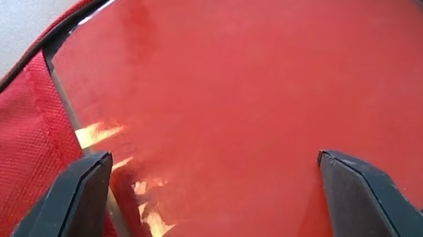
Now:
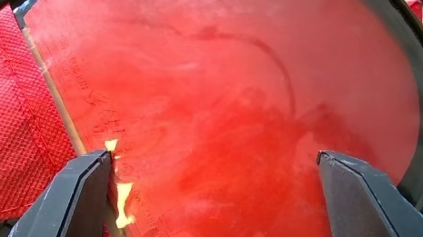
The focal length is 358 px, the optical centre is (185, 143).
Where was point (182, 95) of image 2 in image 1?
[190, 113]
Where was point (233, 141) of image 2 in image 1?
[242, 154]
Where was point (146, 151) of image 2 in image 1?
[154, 170]
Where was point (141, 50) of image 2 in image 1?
[152, 75]
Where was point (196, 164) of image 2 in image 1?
[204, 180]
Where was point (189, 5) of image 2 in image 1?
[199, 25]
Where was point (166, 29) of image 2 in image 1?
[177, 51]
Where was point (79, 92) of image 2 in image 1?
[97, 120]
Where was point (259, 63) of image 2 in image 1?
[271, 70]
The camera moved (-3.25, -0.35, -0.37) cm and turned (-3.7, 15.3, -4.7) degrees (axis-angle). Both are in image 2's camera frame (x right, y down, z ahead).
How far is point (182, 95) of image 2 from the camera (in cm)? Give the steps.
In image 1: (190, 113)
Lens distortion: small
Without the rotation = (190, 113) rotated by (3.7, -15.3, 4.7) degrees = (96, 85)
Shift in x = 96 - 182 = -86 px
Pixels from centre = 96 - 185 = -89 px
Depth = (focal length * move right - pixels from centre * move ahead) / shift = (358 * (-3.25) - (-89) * (-0.37)) / (-86) = (-1163.5 - 32.93) / (-86) = -1196.43 / (-86) = 13.9 cm
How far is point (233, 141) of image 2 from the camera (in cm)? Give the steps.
In image 1: (242, 154)
Lens distortion: small
Without the rotation = (242, 154) rotated by (3.7, -15.3, 4.7) degrees = (146, 131)
Shift in x = 146 - 233 = -87 px
Pixels from centre = 146 - 185 = -39 px
Depth = (focal length * move right - pixels from centre * move ahead) / shift = (358 * (-3.25) - (-39) * (-0.37)) / (-87) = (-1163.5 - 14.43) / (-87) = -1177.93 / (-87) = 13.5 cm
